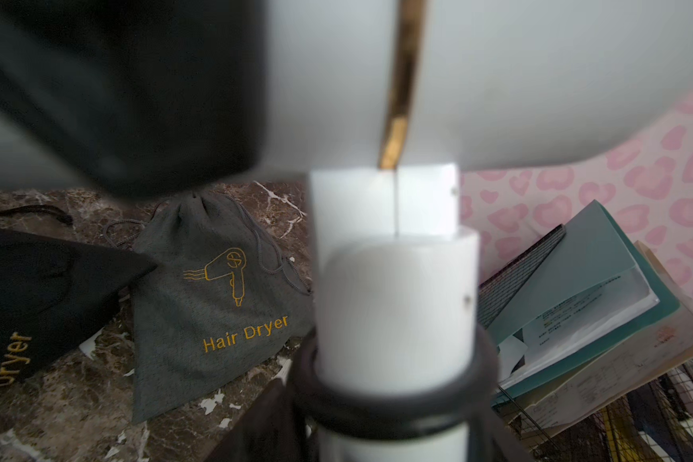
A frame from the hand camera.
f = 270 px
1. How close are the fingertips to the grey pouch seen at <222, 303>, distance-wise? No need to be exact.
26 cm
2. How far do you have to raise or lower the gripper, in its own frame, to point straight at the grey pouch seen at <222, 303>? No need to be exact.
down: 10 cm
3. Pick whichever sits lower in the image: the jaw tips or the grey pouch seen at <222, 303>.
the jaw tips
